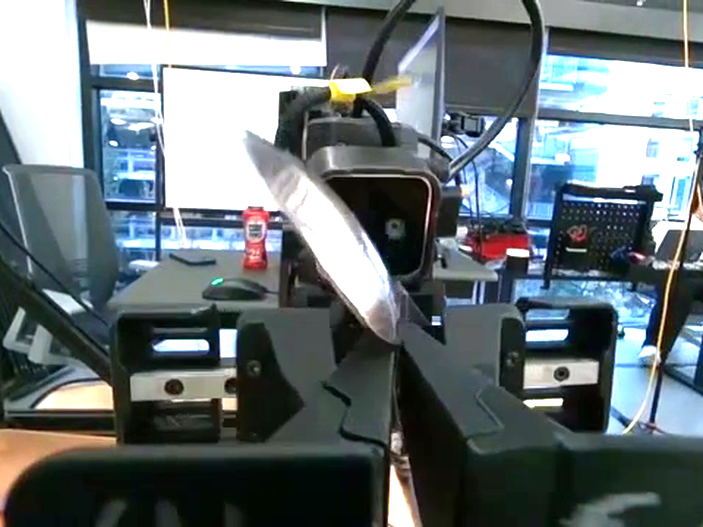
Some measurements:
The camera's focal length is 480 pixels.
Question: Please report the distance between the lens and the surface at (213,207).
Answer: about 3.07 meters

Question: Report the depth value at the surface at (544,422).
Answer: about 0.06 meters

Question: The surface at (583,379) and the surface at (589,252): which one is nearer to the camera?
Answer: the surface at (583,379)

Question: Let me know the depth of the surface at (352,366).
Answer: about 0.08 meters

